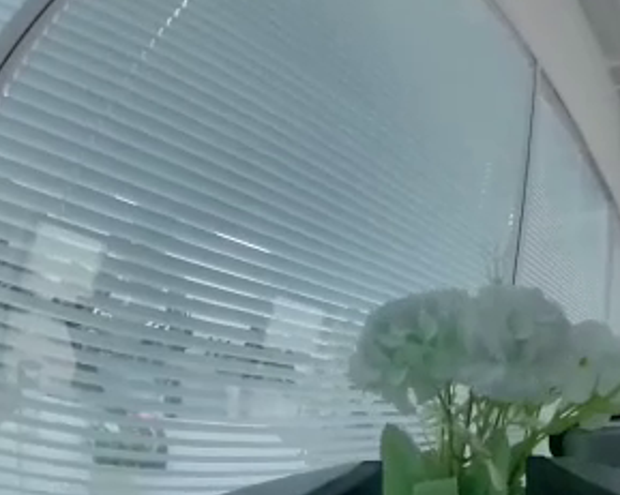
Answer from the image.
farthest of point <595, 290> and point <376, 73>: point <595, 290>
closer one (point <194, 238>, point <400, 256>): point <194, 238>
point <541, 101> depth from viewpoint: 1003 mm
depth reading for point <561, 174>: 1022 mm
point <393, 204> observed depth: 631 mm
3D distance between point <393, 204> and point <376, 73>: 279 mm
